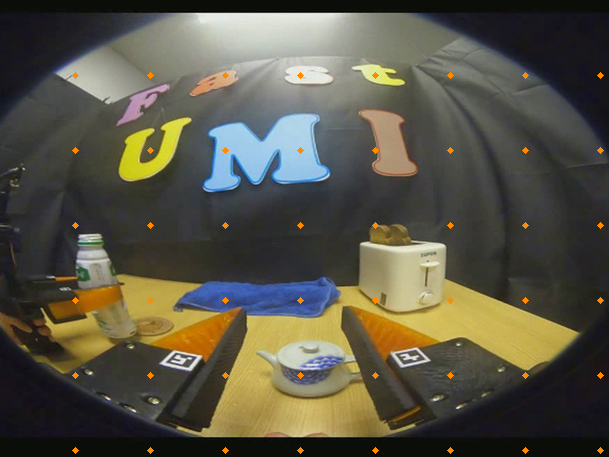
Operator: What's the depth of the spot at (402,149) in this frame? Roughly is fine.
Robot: Roughly 59 cm
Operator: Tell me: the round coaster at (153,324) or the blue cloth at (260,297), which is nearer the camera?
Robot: The round coaster
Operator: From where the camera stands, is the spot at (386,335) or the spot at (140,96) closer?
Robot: The spot at (386,335)
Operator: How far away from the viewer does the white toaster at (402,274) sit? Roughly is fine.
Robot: Roughly 37 cm
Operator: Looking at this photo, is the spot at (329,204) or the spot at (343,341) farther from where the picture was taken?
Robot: The spot at (329,204)
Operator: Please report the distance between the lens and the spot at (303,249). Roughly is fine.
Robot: Roughly 61 cm
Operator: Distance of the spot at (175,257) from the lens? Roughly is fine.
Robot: Roughly 63 cm
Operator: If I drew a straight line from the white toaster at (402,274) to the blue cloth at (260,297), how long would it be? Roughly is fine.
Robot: Roughly 30 cm
